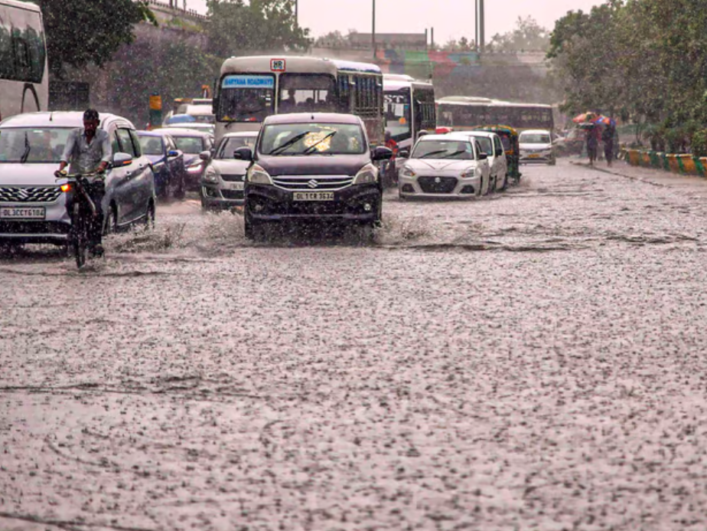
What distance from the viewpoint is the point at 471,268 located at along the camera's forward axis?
15.5m

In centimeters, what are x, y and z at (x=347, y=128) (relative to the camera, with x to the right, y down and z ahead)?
(-8, -192, 2069)

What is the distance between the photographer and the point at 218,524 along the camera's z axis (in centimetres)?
528

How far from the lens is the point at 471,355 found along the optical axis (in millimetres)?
9278

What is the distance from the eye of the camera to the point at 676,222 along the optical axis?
22.5 meters

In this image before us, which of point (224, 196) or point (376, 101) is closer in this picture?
point (224, 196)

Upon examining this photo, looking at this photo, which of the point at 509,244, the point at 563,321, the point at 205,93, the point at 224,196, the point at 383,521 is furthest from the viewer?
the point at 205,93

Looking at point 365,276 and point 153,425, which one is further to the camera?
point 365,276

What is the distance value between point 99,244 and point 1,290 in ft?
8.30

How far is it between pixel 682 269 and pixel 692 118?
34.3 m

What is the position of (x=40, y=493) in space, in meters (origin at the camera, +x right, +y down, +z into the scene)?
(-1.21, 0.88, 5.75)

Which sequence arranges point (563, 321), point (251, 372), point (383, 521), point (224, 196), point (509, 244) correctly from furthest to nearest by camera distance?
point (224, 196) > point (509, 244) > point (563, 321) > point (251, 372) > point (383, 521)

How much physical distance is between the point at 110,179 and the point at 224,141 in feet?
32.6

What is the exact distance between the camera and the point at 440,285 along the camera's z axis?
13.7 metres

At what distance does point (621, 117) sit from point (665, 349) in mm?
55073

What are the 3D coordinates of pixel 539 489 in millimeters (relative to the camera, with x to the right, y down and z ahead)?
(725, 873, 5766)

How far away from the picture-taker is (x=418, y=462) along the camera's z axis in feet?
20.5

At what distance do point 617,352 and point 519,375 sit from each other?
1.12 m

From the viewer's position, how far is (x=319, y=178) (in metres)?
19.0

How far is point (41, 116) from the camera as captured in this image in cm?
1827

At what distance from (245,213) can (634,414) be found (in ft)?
41.1

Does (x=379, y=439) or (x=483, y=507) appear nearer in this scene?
(x=483, y=507)

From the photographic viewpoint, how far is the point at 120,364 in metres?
8.96
